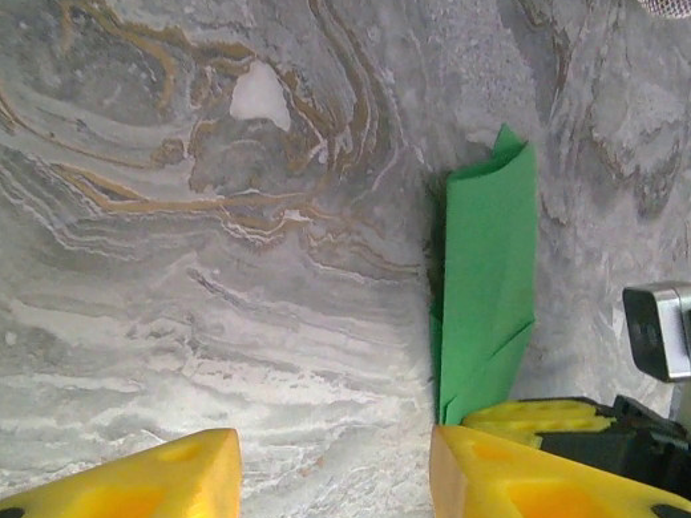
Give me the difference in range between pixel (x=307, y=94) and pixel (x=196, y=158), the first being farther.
2.4 centimetres
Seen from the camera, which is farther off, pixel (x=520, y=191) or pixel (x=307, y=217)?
Pixel (x=520, y=191)
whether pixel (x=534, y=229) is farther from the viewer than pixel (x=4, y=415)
Yes
